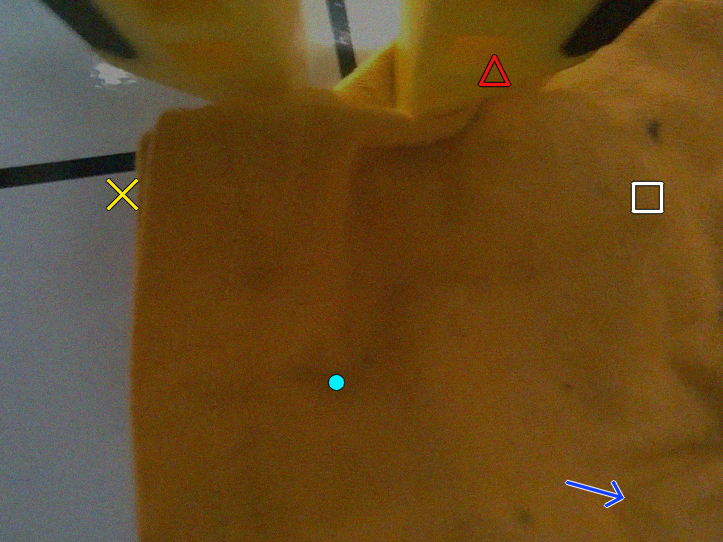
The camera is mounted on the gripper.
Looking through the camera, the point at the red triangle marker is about 70 mm away.
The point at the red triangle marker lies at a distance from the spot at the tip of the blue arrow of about 89 mm.
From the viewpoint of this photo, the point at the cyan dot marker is 89 mm away.
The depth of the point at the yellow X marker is 88 mm.
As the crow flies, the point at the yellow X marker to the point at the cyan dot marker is 57 mm.
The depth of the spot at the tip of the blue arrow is 92 mm.
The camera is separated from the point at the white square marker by 101 mm.
